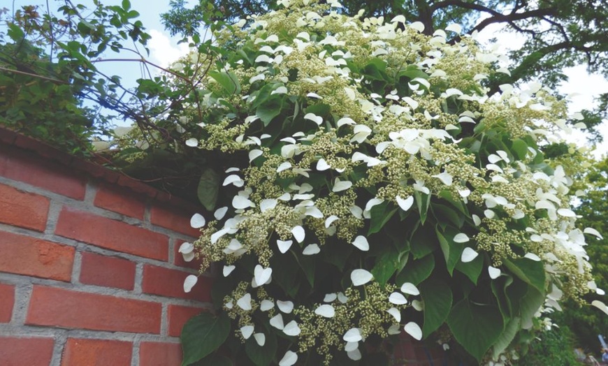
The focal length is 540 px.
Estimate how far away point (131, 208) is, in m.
0.940
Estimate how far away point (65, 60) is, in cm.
87.2
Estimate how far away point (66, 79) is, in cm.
86.8
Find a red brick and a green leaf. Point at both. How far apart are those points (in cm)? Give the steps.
Red brick: pixel (91, 311), depth ~ 82.0 cm
Green leaf: pixel (475, 326), depth ~ 87.1 cm
Offset across the image ~ 60.2 cm
Depth offset = 87.1 - 82.0 = 5.1 cm
Total distance = sqrt(offset across the image**2 + depth offset**2) = sqrt(60.2**2 + 5.1**2) = 60.4 cm
